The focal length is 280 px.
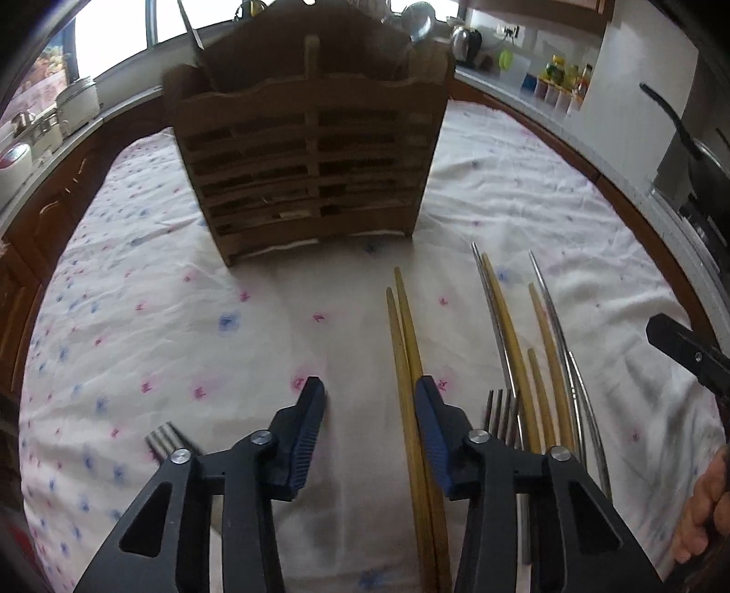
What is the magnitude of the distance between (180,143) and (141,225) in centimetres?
16.1

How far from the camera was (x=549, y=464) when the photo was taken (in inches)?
2.44

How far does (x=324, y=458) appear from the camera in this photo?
11.8 centimetres

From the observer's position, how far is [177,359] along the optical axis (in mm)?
135

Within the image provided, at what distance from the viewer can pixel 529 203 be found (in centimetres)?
25.7

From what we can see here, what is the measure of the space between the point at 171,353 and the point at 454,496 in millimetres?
162

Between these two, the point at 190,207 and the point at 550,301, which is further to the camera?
the point at 190,207

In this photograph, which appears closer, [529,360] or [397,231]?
[529,360]

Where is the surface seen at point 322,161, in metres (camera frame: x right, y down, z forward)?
(-0.026, -0.083, 0.138)

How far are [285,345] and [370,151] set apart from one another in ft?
0.389

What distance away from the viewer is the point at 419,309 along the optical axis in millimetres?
169

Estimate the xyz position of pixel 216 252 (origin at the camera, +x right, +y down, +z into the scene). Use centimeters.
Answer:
(-11.1, -4.3, 17.8)

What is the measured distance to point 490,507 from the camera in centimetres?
5.1

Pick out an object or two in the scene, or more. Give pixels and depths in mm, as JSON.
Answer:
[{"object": "fork", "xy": [161, 439], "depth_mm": 102}, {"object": "flowered tablecloth", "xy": [137, 319], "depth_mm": 144}]

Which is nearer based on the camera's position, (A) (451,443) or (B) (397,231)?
(A) (451,443)

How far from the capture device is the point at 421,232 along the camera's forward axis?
208 millimetres

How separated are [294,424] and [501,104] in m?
0.856

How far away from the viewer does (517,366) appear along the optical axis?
0.495ft
